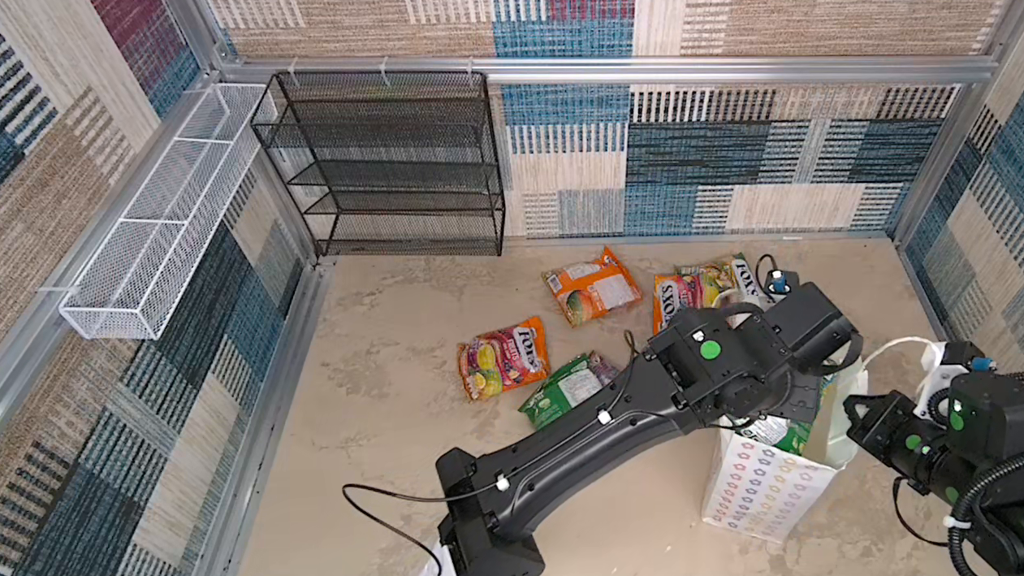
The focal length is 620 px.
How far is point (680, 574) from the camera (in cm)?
83.6
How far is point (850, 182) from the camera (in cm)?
120.1
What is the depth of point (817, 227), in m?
1.281
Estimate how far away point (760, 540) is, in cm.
85.8
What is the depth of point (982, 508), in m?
0.494
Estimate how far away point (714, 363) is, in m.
0.467
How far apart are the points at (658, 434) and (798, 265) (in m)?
0.842
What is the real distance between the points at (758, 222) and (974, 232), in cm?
38.0
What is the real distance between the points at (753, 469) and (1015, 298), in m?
0.576
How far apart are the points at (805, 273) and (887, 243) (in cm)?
20.2
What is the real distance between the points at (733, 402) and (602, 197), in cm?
79.6
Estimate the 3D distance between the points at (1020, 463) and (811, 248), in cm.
80.0
